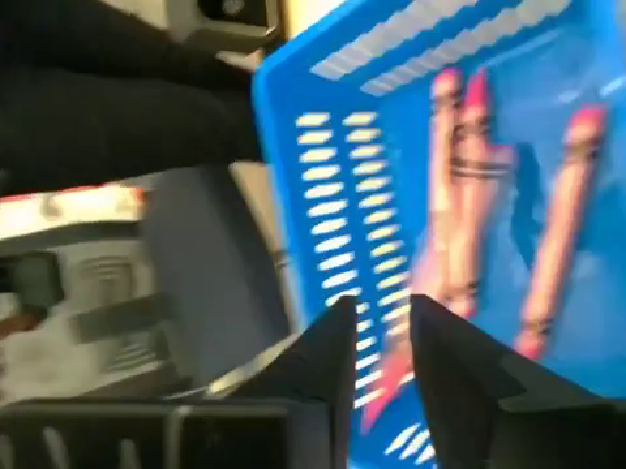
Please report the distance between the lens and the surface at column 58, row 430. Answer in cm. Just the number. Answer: 3.6
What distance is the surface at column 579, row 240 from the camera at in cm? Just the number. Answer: 12.9
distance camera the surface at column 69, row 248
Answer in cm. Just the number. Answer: 109.9
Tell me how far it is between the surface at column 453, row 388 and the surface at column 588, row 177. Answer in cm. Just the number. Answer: 8.8
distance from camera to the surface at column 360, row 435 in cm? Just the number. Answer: 15.6
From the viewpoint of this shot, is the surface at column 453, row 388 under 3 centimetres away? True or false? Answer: False
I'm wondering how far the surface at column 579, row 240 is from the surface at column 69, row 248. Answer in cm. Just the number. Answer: 119.0
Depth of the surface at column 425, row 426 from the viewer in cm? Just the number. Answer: 15.3
